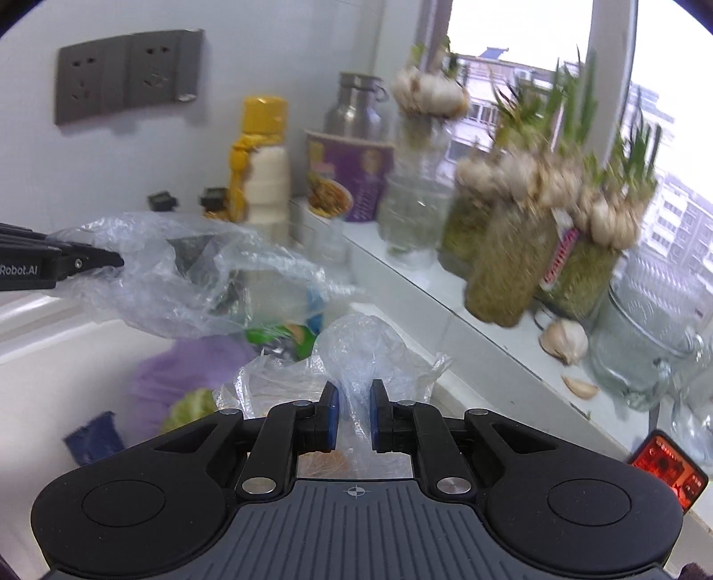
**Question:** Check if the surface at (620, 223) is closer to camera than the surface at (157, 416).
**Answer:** Yes.

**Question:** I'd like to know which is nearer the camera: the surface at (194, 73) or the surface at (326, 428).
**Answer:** It looks like the surface at (326, 428) is nearer.

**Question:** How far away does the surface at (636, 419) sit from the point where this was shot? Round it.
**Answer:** Roughly 19cm.

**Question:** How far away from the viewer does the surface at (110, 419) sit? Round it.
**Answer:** Estimated at 22cm.

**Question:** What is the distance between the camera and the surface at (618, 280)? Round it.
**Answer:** 21cm or so.

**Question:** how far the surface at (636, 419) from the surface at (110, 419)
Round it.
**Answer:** 45cm or so.

